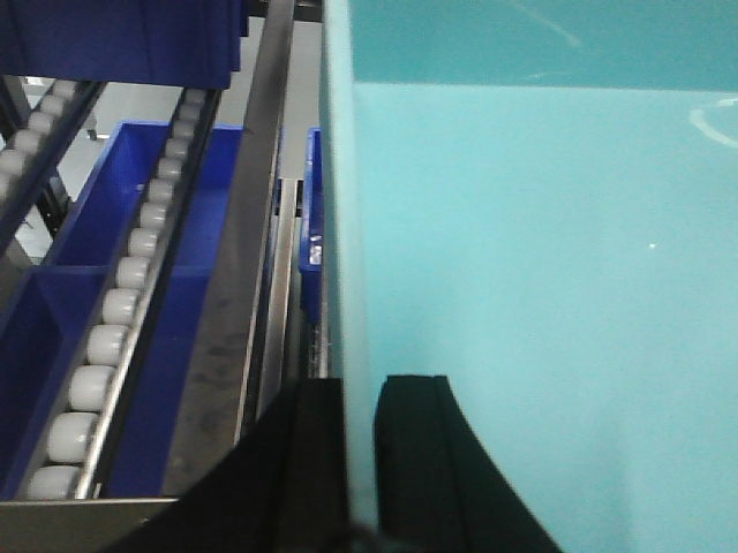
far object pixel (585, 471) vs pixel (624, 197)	Pixel (624, 197)
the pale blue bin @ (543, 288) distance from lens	0.206 meters
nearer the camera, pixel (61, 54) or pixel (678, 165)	Pixel (678, 165)
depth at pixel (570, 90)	0.226 meters
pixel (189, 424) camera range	0.322 meters
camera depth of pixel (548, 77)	0.222 meters
